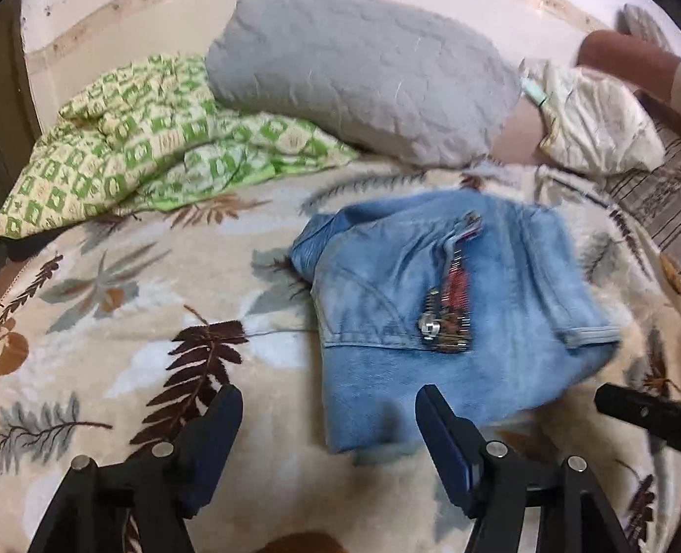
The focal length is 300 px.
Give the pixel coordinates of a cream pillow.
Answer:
[593, 116]

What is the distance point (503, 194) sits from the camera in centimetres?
40.9

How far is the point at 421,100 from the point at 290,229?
0.290m

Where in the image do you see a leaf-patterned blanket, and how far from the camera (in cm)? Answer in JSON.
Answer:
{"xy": [106, 327], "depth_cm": 21.4}

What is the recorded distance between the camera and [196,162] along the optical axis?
0.383 meters

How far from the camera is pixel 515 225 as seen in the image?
214mm

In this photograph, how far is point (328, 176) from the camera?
0.436m

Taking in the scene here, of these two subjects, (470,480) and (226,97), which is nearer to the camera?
(470,480)

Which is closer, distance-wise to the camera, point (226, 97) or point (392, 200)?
point (392, 200)

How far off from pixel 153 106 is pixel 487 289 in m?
0.527

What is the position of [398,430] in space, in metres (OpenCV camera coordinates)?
(0.030, 0.076, 0.136)

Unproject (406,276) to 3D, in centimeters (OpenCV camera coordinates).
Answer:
(4.0, 0.0, 18.0)

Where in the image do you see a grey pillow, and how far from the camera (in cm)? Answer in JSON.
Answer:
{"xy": [356, 70], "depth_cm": 39.6}

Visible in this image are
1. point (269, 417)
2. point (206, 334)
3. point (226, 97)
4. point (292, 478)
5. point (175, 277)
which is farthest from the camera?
point (226, 97)

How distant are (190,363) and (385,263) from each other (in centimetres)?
15.6

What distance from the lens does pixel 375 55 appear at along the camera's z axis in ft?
1.306

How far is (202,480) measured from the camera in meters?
0.063

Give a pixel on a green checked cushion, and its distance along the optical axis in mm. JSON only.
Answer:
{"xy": [142, 140], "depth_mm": 341}

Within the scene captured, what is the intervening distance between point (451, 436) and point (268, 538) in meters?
0.120

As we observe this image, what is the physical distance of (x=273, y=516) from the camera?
0.123m

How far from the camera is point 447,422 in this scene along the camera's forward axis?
85 millimetres
